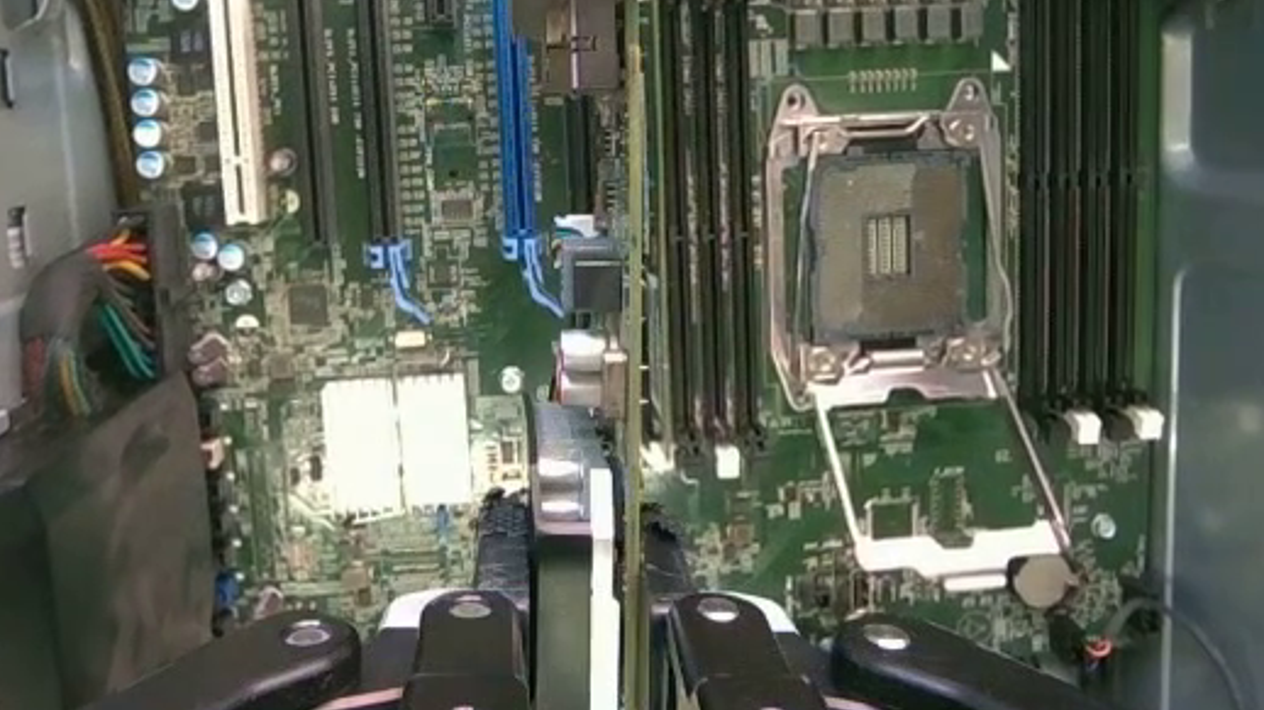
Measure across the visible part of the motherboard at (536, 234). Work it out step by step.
True size: about 30.3 cm
Opposite edges: (194, 268), (1153, 174)
Size in pixels = sqrt((1153 - 194)^2 + (268 - 174)^2) = 964 px
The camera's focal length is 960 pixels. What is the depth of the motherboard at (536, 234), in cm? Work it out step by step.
Depth = focal length * true size / size in pixels = 960 * 30.3 / 964 = 30.2 cm
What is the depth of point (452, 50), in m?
0.291
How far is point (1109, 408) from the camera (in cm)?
30.3
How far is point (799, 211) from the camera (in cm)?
30.1
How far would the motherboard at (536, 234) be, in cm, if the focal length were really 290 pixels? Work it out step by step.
Depth = focal length * true size / size in pixels = 290 * 30.3 / 964 = 9.1 cm
